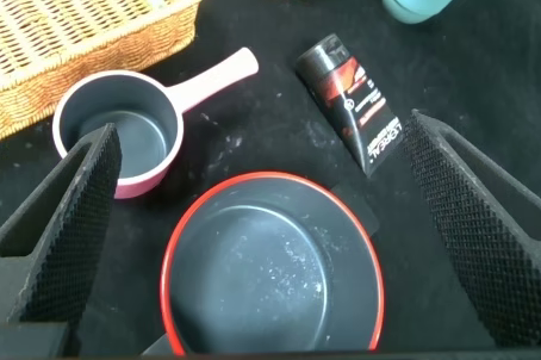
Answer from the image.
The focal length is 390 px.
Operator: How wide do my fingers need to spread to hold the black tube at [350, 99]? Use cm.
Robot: Approximately 5.6cm.
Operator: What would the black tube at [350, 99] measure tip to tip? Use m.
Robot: Approximately 0.126m.
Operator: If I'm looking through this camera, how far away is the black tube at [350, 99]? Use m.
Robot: Approximately 0.352m.
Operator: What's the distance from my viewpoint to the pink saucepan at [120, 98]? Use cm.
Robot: Approximately 31.0cm.
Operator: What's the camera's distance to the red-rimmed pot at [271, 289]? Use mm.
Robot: Approximately 302mm.
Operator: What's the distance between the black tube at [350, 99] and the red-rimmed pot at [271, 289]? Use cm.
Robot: Approximately 18.0cm.
